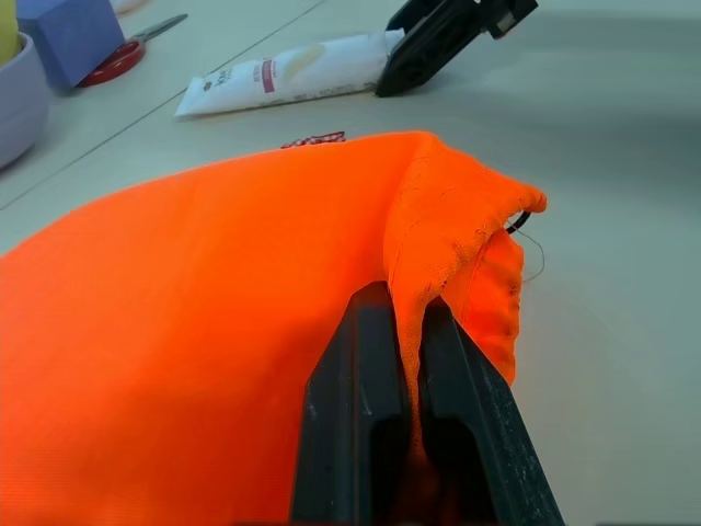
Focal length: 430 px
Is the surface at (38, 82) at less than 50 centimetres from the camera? Yes.
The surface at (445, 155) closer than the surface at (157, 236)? Yes.
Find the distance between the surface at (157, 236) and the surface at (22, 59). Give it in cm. Around 19.9 centimetres.
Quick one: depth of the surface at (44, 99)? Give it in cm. Around 27.2 centimetres.
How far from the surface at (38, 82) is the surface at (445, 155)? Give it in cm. Around 27.7 centimetres.
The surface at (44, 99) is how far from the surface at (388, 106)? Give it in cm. Around 21.9 centimetres.
